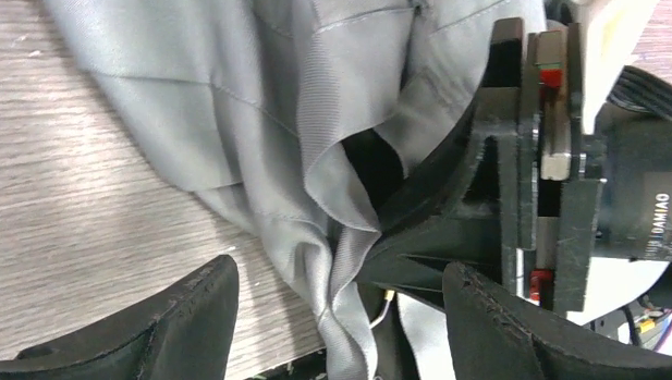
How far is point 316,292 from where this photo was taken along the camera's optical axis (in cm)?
21.6

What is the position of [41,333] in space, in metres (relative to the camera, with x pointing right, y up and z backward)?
(-0.119, -0.058, -0.188)

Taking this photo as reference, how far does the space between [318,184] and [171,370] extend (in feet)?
0.35

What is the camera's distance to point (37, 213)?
187 mm

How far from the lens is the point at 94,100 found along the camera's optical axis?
0.20 meters

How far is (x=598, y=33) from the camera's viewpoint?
117 millimetres

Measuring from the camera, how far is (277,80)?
21.5 centimetres

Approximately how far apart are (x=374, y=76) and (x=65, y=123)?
0.12m

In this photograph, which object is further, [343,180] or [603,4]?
[343,180]

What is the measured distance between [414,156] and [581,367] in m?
0.17

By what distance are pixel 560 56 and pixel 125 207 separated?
17.7 centimetres

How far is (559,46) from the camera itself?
14.6 cm

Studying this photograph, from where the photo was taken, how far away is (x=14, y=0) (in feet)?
0.60

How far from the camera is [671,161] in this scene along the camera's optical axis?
5.43 inches

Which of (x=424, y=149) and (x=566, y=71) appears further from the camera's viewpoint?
(x=424, y=149)

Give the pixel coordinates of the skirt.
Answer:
(245, 84)

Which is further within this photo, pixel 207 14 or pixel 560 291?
pixel 207 14

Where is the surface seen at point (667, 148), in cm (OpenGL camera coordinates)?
(10.0, 1.2, -13.9)
